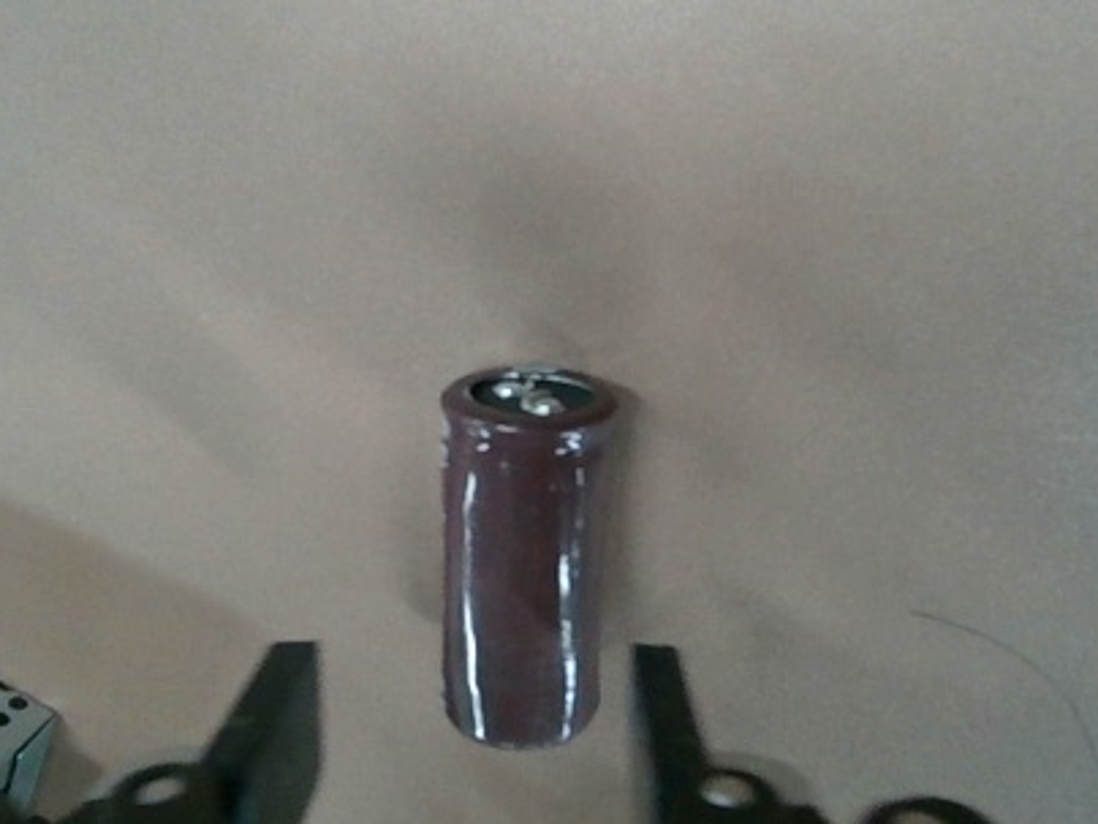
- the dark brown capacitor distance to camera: 17.0 centimeters
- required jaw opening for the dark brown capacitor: 2.6 centimeters
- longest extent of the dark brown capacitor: 6.4 centimeters
